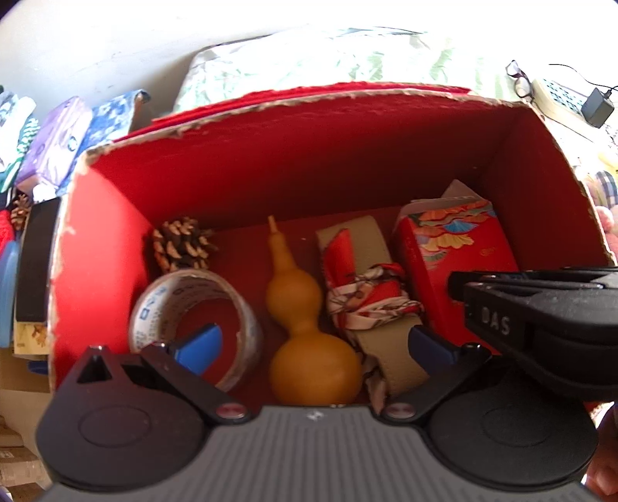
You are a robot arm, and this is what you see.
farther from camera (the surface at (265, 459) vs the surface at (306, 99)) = The surface at (306, 99)
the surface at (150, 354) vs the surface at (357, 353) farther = The surface at (357, 353)
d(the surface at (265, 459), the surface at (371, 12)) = 58.2 cm
